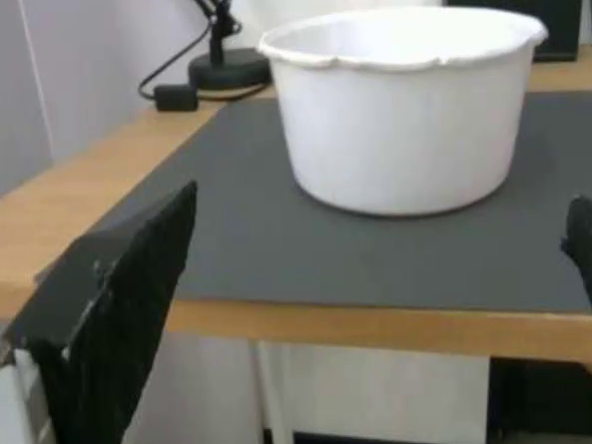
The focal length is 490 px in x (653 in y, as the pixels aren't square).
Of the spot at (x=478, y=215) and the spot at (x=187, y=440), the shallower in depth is the spot at (x=478, y=215).
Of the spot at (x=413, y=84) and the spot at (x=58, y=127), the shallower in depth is the spot at (x=413, y=84).
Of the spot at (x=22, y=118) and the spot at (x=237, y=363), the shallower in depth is the spot at (x=22, y=118).
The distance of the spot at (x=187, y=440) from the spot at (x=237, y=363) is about 9.9 in.
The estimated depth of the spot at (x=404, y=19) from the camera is 19.9 in.
